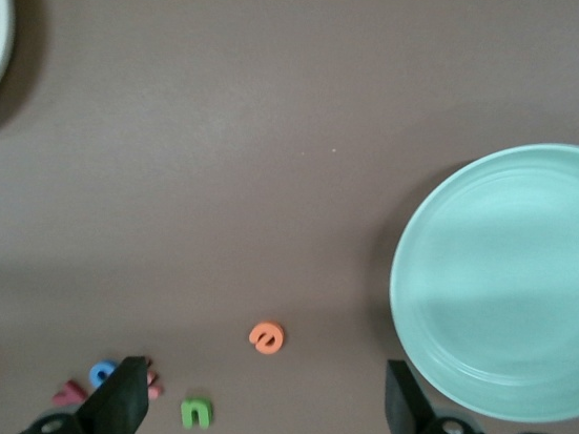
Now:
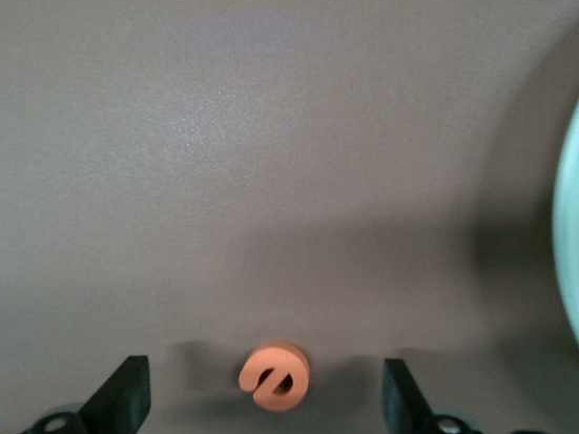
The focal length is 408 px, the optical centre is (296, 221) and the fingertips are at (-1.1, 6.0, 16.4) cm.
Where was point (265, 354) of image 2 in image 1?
[262, 326]
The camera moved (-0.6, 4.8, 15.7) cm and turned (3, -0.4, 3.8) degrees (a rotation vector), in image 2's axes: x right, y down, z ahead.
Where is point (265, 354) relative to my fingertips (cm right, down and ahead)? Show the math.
Match in image 1: (262, 326)
Lens distortion: small
With the camera's turn undone = (262, 326) rotated by (-3, 0.4, -3.8) degrees = (272, 351)
Parallax in x = 272 - 265 = 7 px, too small to triangulate
Estimated depth ~ 15.9 cm
Right of the camera = (x - centre x) * depth / focal length = (265 - 296) * 15.9 / 408 = -1.2 cm
Down from the camera = (y - centre y) * depth / focal length = (354 - 221) * 15.9 / 408 = 5.2 cm
Offset = (right, down, depth) - fingertips = (-1.2, 5.2, 15.9) - (-1.1, 6.0, 16.4) = (-0.1, -0.8, -0.5) cm
Between the fingers? yes
